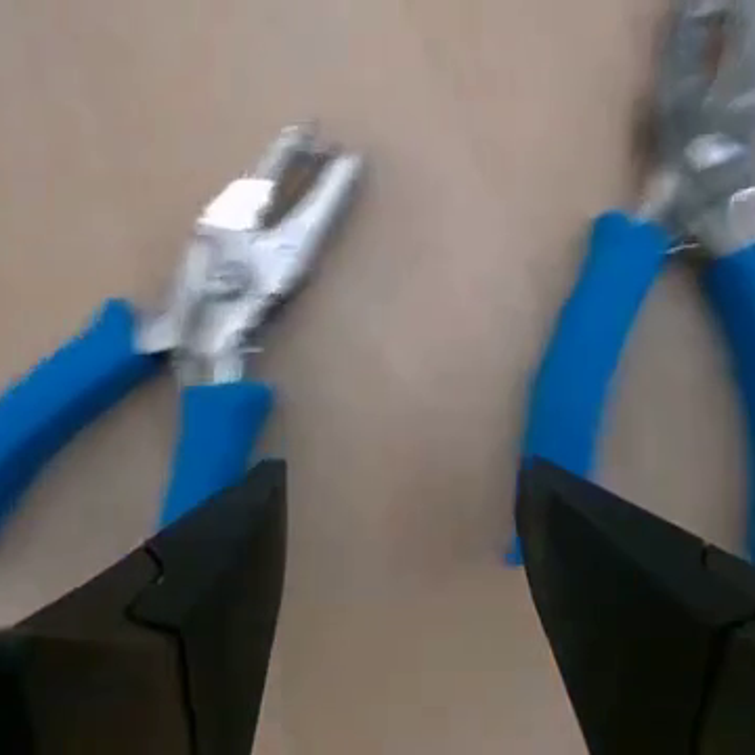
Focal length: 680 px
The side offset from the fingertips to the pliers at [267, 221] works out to 2.8 centimeters left.
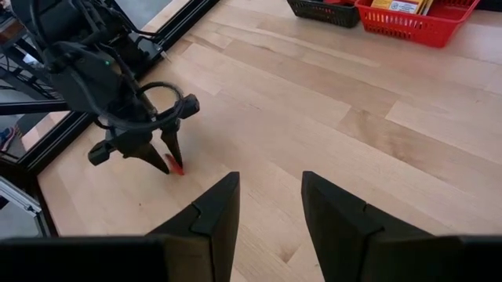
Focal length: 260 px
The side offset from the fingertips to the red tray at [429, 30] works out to 25.0 centimeters right.
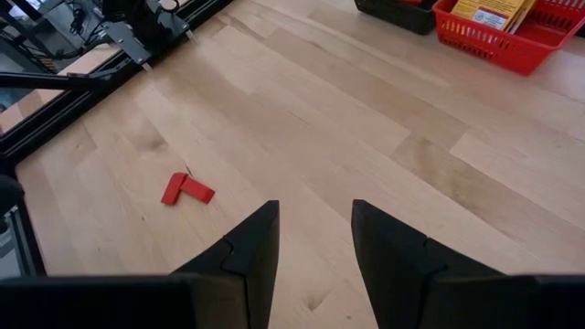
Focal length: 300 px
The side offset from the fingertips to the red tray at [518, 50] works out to 26.1 centimeters right.
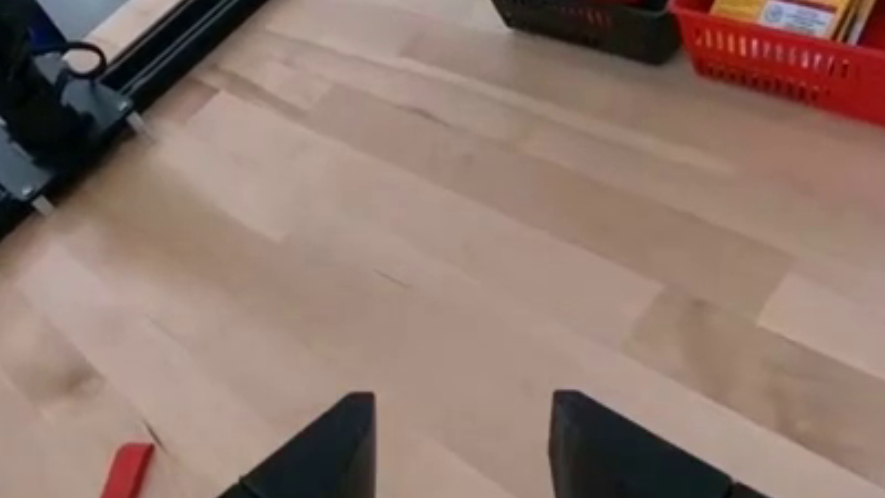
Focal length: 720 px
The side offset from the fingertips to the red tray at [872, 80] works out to 23.8 centimeters right.
